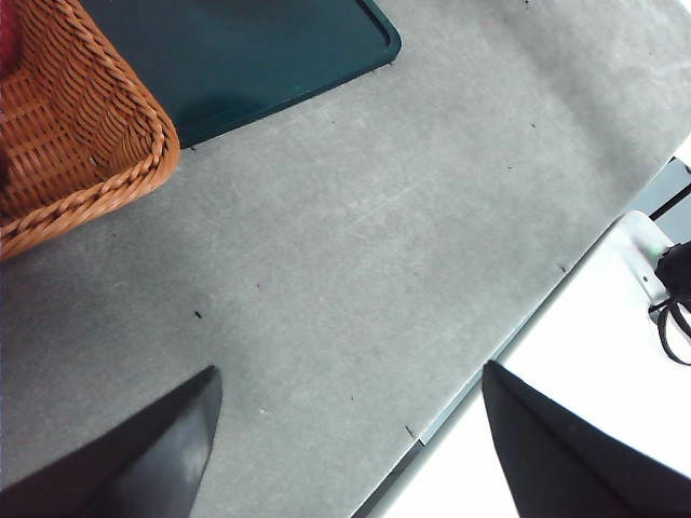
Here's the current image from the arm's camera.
In the frame, the tray near column 271, row 54 relative to the wicker basket near column 98, row 162 is on the right.
The tray near column 271, row 54 is the target; the vertical direction the wicker basket near column 98, row 162 needs to travel in the image is up.
